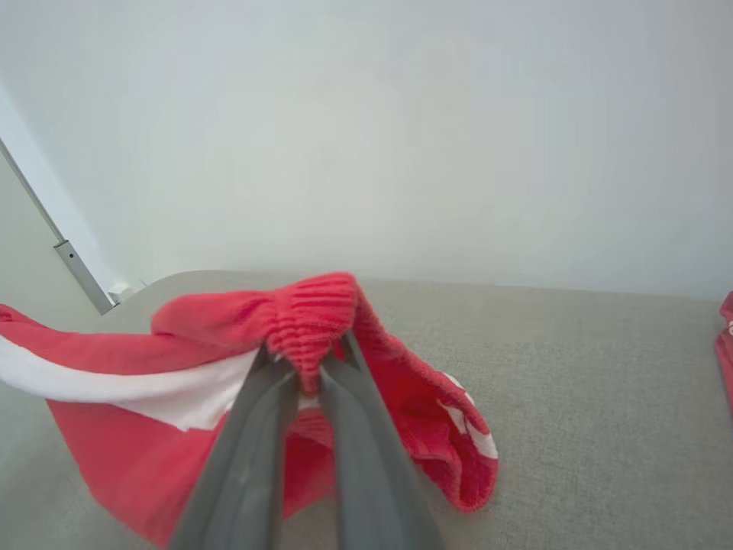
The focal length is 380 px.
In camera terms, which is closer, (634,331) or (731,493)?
(731,493)

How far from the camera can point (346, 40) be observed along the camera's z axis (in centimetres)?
44.8

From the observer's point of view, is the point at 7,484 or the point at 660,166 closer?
the point at 7,484

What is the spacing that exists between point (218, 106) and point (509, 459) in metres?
0.60

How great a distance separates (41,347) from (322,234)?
47.4cm

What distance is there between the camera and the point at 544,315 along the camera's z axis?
33.3 cm

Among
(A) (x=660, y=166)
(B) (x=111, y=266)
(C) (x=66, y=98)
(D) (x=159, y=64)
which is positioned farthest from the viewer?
(B) (x=111, y=266)

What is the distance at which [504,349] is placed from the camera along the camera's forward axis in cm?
30.1

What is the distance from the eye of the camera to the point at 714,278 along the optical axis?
43.7 cm

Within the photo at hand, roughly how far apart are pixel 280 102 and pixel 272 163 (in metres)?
0.10

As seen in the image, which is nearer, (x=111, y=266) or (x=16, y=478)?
(x=16, y=478)

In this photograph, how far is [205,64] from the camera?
53.8 centimetres

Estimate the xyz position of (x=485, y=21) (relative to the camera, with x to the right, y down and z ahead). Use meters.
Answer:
(0.121, -0.257, 0.389)

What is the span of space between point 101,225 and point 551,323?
1005mm

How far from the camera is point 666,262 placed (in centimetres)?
44.8

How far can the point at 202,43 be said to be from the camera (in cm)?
52.1

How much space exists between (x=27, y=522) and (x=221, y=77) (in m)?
0.57

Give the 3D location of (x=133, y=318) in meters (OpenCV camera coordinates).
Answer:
(-0.287, 0.055, 0.433)

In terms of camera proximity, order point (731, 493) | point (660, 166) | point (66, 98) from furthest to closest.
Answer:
point (66, 98) > point (660, 166) > point (731, 493)

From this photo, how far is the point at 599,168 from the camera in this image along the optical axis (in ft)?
1.40

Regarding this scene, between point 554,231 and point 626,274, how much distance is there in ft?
0.31

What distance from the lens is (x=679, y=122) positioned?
14.87 inches

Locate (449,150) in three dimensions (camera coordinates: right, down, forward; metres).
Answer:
(0.101, -0.152, 0.475)
